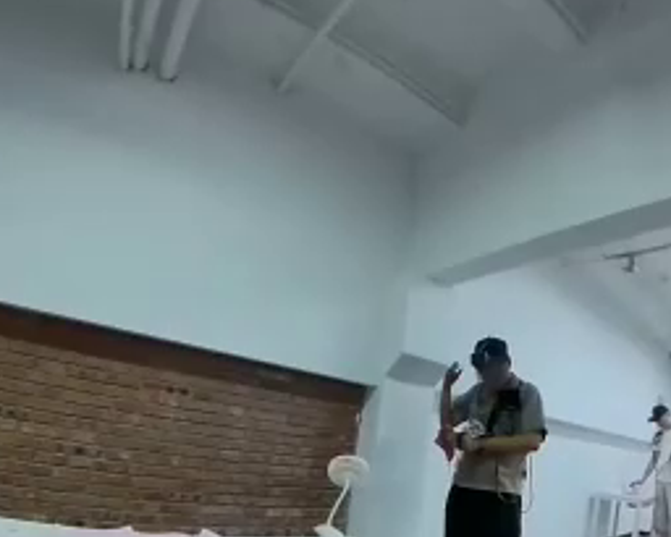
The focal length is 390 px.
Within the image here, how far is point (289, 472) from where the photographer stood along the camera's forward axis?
2.018 meters

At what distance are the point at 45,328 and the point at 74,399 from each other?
35.3 cm

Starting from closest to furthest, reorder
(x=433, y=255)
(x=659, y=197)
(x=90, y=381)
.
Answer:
1. (x=659, y=197)
2. (x=90, y=381)
3. (x=433, y=255)

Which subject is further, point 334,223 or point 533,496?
point 533,496

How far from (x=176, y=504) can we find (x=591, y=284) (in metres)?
4.466

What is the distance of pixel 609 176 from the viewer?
1.533 meters

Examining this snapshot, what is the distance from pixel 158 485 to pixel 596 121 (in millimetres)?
2744

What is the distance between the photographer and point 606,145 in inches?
62.78

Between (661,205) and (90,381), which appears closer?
(661,205)

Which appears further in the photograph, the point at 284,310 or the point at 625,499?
the point at 625,499

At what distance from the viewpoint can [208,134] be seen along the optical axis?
7.307 ft

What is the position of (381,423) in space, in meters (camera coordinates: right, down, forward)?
(0.256, 0.892, 2.172)

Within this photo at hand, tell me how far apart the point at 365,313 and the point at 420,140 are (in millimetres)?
1340

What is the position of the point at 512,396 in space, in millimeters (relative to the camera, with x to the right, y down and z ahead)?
(889, 617, 1784)

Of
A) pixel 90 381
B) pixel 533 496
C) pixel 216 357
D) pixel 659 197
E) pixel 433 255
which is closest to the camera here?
pixel 659 197

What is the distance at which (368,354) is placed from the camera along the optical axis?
2334 mm

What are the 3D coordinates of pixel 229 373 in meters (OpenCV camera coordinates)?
(-0.572, 0.530, 2.043)

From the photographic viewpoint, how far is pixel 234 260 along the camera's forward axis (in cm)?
210.9

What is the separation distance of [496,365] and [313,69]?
2.042 meters

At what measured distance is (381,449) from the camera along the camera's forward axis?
83.36 inches

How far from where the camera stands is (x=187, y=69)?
89.32 inches

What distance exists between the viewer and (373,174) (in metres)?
2.733

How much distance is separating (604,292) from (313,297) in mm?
3716
